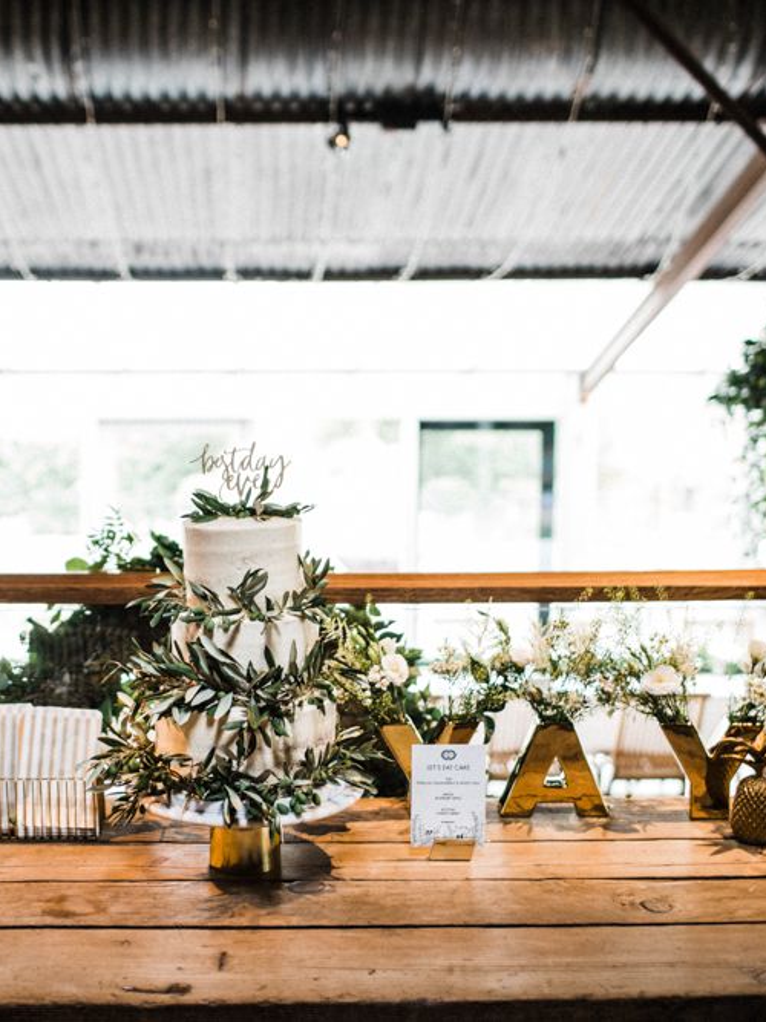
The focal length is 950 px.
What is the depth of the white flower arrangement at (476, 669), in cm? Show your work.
Edge pixels: (486, 611), (486, 739)
True size ≈ 23.5 cm
Size in the image = 739 − 611 = 128 px
Depth = focal length × true size / size in the image = 950 × 23.5 / 128 = 174.4 cm
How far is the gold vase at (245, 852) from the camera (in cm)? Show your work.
Edge pixels: (208, 852), (281, 852)
True size ≈ 11.7 cm
Size in the image = 281 − 208 = 73 px
Depth = focal length × true size / size in the image = 950 × 11.7 / 73 = 152.3 cm
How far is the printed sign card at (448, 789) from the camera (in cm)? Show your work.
Edge pixels: (429, 744), (429, 847)
True size ≈ 18.1 cm
Size in the image = 847 − 744 = 103 px
Depth = focal length × true size / size in the image = 950 × 18.1 / 103 = 166.9 cm
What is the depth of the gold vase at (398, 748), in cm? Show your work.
Edge pixels: (379, 728), (409, 780)
True size ≈ 11.4 cm
Size in the image = √((409 − 379)² + (780 − 728)²) = 60 px
Depth = focal length × true size / size in the image = 950 × 11.4 / 60 = 180.5 cm
